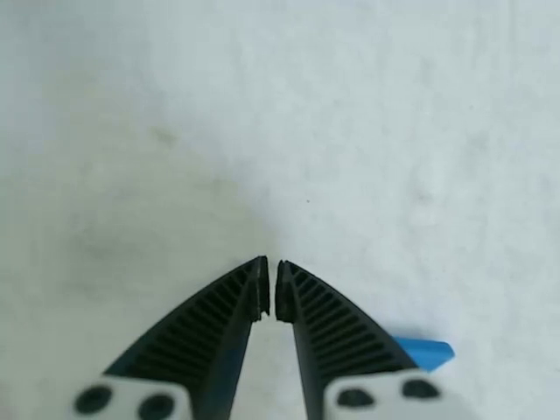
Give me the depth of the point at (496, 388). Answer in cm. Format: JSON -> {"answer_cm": 14.1}
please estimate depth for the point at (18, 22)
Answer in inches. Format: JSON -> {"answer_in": 4.4}
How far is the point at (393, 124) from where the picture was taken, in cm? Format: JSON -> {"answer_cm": 11.7}
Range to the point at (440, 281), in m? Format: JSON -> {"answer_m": 0.130}
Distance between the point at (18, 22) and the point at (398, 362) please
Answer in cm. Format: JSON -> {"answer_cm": 13.6}
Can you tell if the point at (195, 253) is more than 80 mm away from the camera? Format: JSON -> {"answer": true}
